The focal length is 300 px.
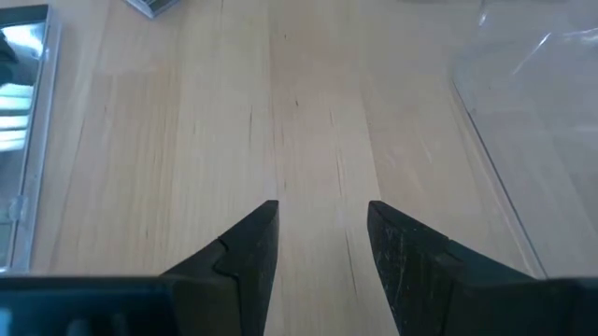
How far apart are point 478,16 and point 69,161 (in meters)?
0.248

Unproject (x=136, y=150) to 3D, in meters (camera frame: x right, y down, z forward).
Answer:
(-0.079, -0.009, 0.146)

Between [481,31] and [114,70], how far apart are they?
0.219m

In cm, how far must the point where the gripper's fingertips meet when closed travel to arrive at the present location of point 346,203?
3.0

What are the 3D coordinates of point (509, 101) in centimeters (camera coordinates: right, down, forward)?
(11.5, -3.7, 16.4)

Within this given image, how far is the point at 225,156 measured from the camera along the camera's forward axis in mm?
146

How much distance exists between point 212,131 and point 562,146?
17.8 centimetres

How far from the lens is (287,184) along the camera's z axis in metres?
0.141

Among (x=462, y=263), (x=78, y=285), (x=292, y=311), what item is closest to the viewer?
(x=78, y=285)

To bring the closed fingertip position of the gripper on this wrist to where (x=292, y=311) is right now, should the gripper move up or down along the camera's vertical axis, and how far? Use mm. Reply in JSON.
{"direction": "down", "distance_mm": 37}

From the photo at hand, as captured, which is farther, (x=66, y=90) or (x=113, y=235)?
(x=66, y=90)

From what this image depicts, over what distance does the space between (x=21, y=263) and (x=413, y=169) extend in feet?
0.571

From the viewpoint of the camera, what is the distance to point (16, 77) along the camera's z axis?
159mm

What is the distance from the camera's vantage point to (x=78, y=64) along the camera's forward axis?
6.59 inches

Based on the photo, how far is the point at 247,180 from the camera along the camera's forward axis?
5.54 inches

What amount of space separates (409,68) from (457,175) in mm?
68

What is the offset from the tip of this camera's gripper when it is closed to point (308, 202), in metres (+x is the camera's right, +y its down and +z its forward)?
(-0.006, -0.003, 0.028)

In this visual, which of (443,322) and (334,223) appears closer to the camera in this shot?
(443,322)

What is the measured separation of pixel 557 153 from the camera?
151mm

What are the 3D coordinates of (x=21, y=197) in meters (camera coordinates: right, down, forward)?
(-0.124, 0.013, 0.134)

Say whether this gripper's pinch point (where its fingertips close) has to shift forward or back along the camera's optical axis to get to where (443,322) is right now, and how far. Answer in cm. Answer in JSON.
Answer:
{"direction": "back", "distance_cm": 4.6}

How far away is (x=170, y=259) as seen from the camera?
4.91 inches

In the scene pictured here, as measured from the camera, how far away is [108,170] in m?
0.141

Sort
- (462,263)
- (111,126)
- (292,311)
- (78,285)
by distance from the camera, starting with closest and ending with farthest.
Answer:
1. (78,285)
2. (462,263)
3. (292,311)
4. (111,126)

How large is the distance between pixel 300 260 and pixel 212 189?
0.051 metres

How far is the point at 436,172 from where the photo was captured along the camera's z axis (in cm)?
14.5

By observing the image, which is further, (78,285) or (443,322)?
(443,322)
